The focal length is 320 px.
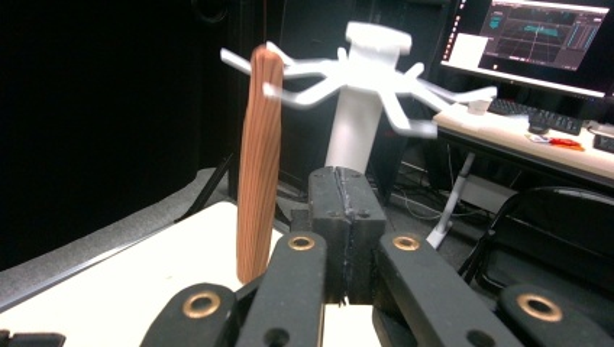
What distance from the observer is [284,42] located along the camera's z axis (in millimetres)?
1590

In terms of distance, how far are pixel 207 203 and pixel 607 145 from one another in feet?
5.67

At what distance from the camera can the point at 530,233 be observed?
107.2 centimetres

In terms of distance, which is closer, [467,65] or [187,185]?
[467,65]

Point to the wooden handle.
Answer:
(259,158)

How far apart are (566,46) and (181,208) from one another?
1788mm

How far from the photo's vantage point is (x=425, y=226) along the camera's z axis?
181.9 centimetres

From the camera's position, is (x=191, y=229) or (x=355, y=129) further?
(x=191, y=229)

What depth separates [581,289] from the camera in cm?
90.5

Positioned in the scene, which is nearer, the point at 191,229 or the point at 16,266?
the point at 191,229

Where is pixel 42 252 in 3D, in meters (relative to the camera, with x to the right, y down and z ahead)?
(-1.010, 0.304, 1.196)

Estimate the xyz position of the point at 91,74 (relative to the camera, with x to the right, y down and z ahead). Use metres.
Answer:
(-0.749, -0.345, 1.090)

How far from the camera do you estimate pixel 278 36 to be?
4.828 feet

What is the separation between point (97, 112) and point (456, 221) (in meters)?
1.91

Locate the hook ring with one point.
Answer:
[362,71]

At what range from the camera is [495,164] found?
1833mm

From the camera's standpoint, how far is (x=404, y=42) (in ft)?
0.39

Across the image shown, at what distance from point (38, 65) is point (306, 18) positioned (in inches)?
41.42

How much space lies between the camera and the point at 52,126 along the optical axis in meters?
1.05
